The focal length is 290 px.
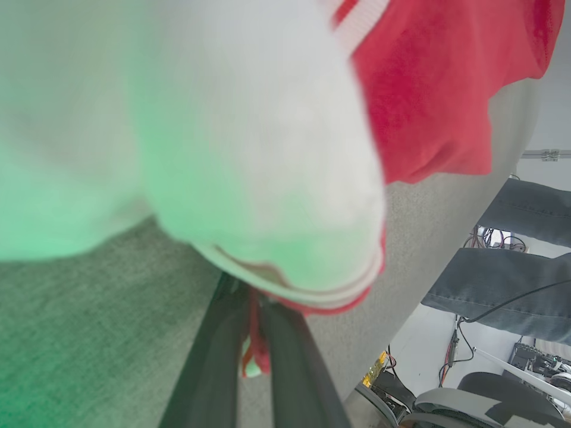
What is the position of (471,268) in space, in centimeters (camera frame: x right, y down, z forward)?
(46.5, 13.8, 77.6)

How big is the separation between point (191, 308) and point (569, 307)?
2.831ft

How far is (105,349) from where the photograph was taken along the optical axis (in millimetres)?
84

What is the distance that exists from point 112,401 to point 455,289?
2.801 ft

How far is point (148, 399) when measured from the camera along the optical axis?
0.311 ft

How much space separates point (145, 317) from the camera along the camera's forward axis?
91mm

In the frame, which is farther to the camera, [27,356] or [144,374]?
[144,374]

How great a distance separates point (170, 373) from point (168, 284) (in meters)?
0.032

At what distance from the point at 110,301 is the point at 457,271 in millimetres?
868

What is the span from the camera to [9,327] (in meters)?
0.067

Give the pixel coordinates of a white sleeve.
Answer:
(146, 149)

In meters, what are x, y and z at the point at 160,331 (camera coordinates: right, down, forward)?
(-0.042, 0.039, 0.095)

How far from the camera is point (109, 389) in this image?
8.6 cm

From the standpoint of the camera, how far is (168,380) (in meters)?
0.098

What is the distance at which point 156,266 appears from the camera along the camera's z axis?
0.297 ft

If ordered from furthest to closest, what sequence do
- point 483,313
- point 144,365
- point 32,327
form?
point 483,313 > point 144,365 > point 32,327

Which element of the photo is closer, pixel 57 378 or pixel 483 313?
pixel 57 378

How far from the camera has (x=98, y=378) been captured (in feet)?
0.275
